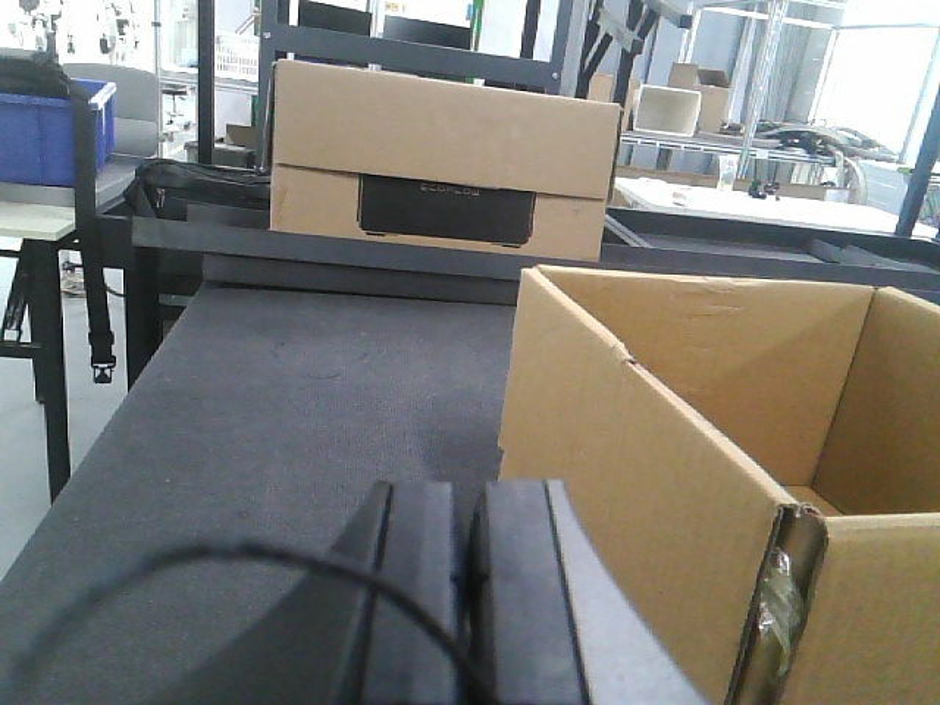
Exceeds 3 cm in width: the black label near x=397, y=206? yes
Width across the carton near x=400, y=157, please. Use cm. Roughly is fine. roughly 24 cm
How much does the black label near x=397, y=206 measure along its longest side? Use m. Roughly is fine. roughly 0.28 m
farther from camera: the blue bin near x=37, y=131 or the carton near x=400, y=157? the blue bin
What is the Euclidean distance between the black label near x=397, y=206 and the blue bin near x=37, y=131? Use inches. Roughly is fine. roughly 34 in
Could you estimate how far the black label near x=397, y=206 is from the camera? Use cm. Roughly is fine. roughly 109 cm
